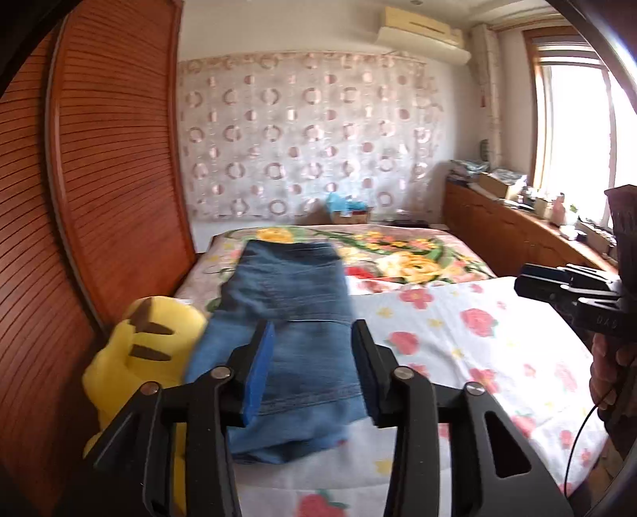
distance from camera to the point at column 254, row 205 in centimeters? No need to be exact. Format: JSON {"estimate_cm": 203}
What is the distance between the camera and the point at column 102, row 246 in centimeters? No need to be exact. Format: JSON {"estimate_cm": 49}
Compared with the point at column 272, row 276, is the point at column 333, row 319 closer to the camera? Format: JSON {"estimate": true}
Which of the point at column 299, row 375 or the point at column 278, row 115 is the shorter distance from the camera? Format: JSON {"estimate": "point at column 299, row 375"}
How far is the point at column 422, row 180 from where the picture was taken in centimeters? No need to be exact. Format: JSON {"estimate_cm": 198}
